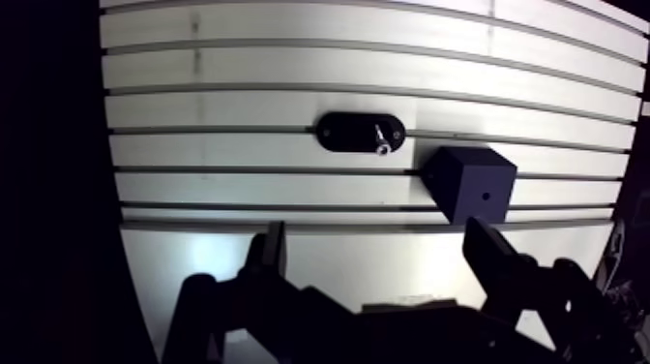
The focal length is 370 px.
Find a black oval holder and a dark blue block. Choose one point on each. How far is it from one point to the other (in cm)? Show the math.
Black oval holder: pixel (361, 133), depth ~ 41.3 cm
Dark blue block: pixel (475, 182), depth ~ 38.4 cm
Difference in the image plane ~ 13.8 cm
Depth difference = 41.3 - 38.4 = 2.9 cm
Distance = sqrt(difference in the image plane**2 + depth difference**2) = sqrt(13.8**2 + 2.9**2) = 14.1 cm
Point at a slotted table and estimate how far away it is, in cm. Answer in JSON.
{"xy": [243, 107], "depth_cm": 41.1}
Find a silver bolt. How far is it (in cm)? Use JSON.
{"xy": [382, 139], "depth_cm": 39.0}
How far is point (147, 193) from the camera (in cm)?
44.6
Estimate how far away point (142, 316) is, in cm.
51.5
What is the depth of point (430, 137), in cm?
43.7
